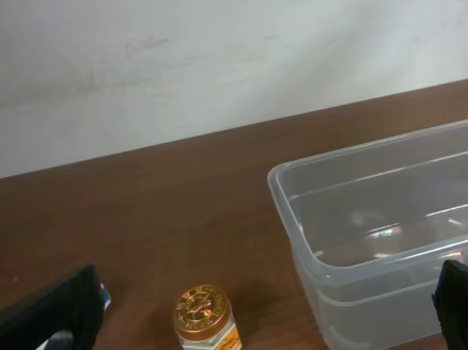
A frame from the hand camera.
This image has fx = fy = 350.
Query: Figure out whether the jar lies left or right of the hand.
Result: Should be left.
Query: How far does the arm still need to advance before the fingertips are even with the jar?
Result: I'd say 8.4 cm.
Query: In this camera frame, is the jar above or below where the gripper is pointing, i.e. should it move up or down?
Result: In the picture, down.
